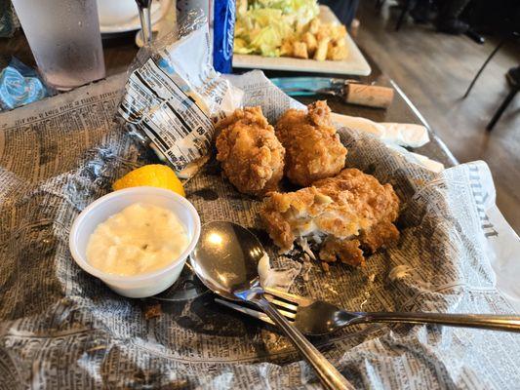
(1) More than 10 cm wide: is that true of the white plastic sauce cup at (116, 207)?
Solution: No
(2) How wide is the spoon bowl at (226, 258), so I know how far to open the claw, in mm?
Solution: roughly 40 mm
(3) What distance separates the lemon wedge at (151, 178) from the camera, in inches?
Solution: The camera is 11.5 in from the lemon wedge at (151, 178).
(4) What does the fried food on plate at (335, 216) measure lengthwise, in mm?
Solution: Estimated 79 mm.
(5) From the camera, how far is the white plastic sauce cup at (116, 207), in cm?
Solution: It's roughly 27.3 cm from the lens.
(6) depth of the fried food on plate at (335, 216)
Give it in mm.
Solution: Estimated at 290 mm.
